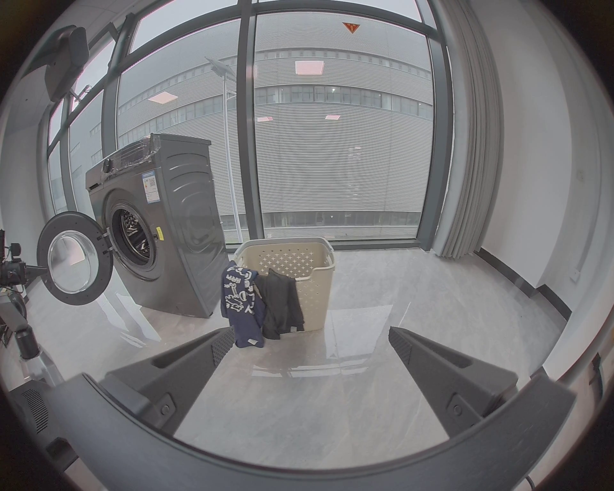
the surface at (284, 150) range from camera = 42.5 inches
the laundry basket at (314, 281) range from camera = 21.7 inches
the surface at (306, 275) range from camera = 32.6 inches
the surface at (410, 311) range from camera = 29.7 inches
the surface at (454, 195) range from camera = 38.1 inches
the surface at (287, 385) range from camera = 18.8 inches
